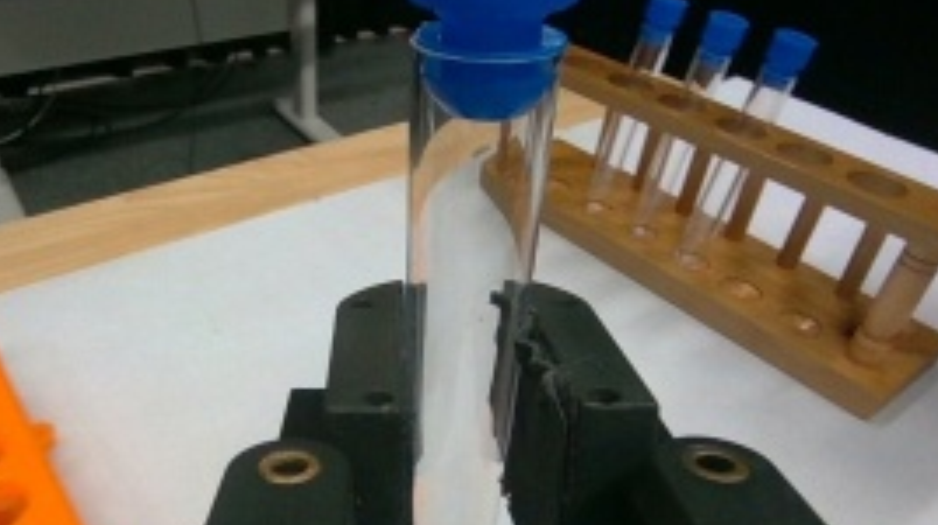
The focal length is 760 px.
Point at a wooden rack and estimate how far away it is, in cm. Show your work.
Pixel: (841, 337)
Edges: (711, 327), (793, 133)
Size in pixels = √((793 − 711)² + (327 − 133)²) = 211 px
Actual size ≈ 9.1 cm
Depth = focal length × actual size ÷ size in pixels = 760 × 9.1 ÷ 211 = 32.8 cm
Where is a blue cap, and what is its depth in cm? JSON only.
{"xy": [789, 50], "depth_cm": 30.5}
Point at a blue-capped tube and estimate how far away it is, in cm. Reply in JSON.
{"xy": [603, 187], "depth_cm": 42.2}
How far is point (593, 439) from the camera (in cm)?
7.5
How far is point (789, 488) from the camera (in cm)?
6.8
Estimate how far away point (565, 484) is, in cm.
7.7
